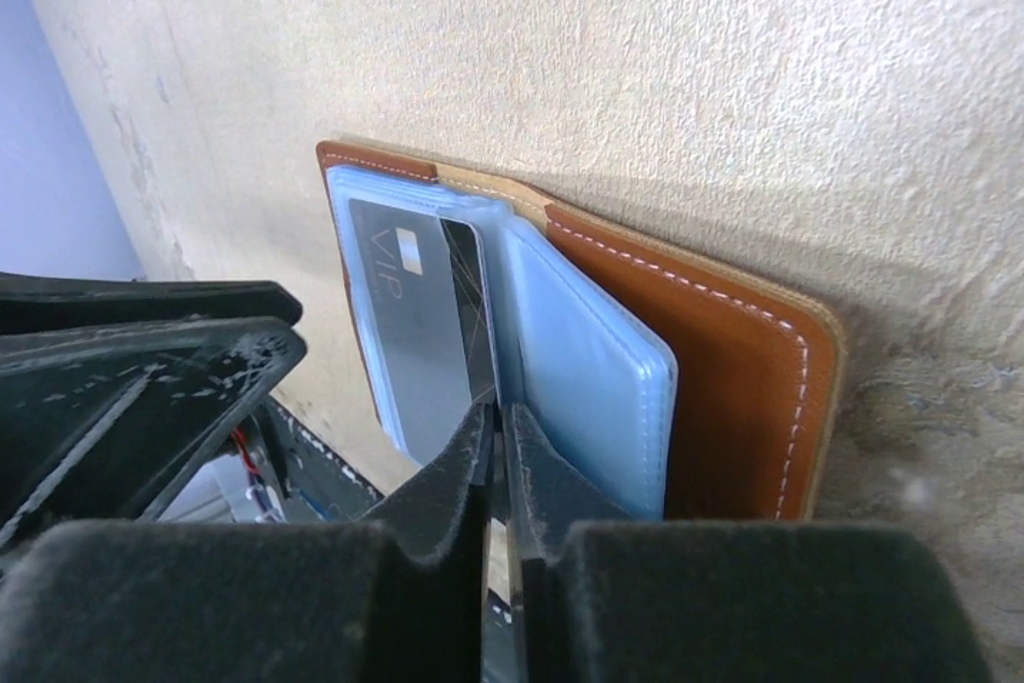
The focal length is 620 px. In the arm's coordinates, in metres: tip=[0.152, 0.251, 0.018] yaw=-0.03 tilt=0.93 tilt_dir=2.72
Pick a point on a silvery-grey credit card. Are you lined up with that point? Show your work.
Silvery-grey credit card: at (419, 247)
Spot straight below the gripper: (531, 396)
Gap right in the picture ≈ -0.023 m
Gap up in the picture ≈ 0.037 m
Picture right, in the arm's axes = (cos(yaw), sin(yaw)) = (cos(-0.03), sin(-0.03)) = (1.000, -0.030)
Picture up, in the arm's axes = (-sin(yaw), cos(yaw)) = (0.030, 1.000)
Move = gap right · picture right + gap up · picture up = -0.023 · (1.000, -0.030) + 0.037 · (0.030, 1.000) = (-0.022, 0.038) m
Goal = tip + move = (0.152, 0.251) + (-0.022, 0.038) = (0.130, 0.289) m
Length of the move = √((-0.022)² + 0.038²) = 0.044 m
Lined up (within 0.02 m)? 0.044 ≥ 0.02, so no
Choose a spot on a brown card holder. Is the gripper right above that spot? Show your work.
Brown card holder: at (756, 339)
Spot straight below the gripper: (531, 396)
Gap right in the picture ≈ 0.056 m
Gap up in the picture ≈ 0.048 m
Picture right, in the arm's axes = (cos(yaw), sin(yaw)) = (cos(-0.03), sin(-0.03)) = (1.000, -0.030)
Picture up, in the arm's axes = (-sin(yaw), cos(yaw)) = (0.030, 1.000)
Move = gap right · picture right + gap up · picture up = 0.056 · (1.000, -0.030) + 0.048 · (0.030, 1.000) = (0.057, 0.046) m
Goal = tip + move = (0.152, 0.251) + (0.057, 0.046) = (0.209, 0.297) m
Length of the move = √(0.057² + 0.046²) = 0.073 m
Lined up (within 0.02 m)? 0.073 ≥ 0.02, so no
